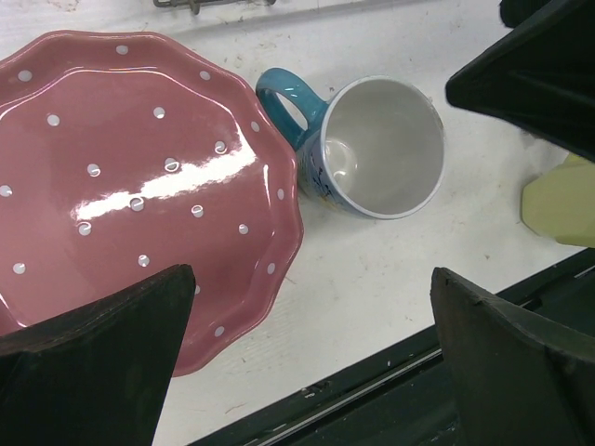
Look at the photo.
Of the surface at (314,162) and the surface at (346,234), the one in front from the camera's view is the surface at (314,162).
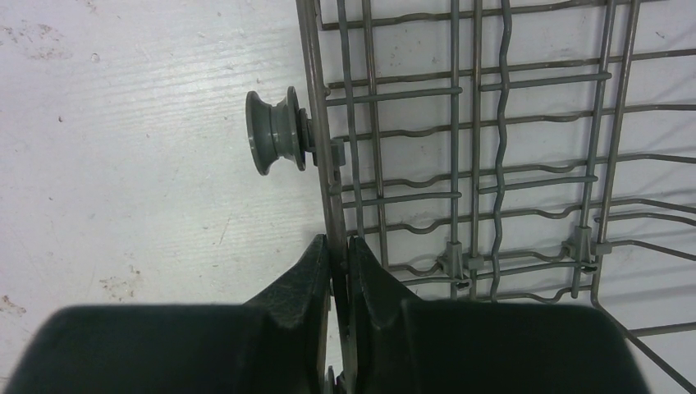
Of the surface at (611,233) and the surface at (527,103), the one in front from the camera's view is the surface at (527,103).
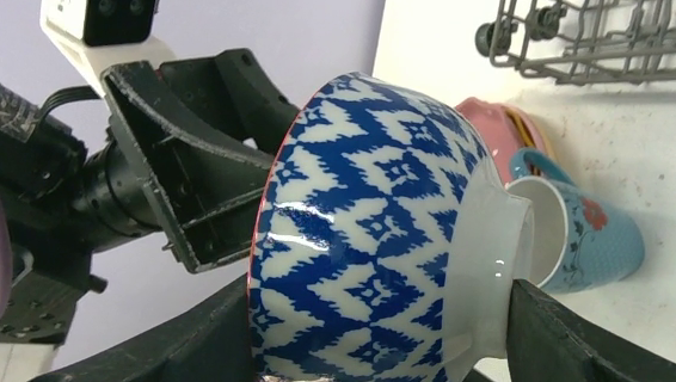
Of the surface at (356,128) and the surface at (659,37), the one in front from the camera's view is the surface at (356,128).
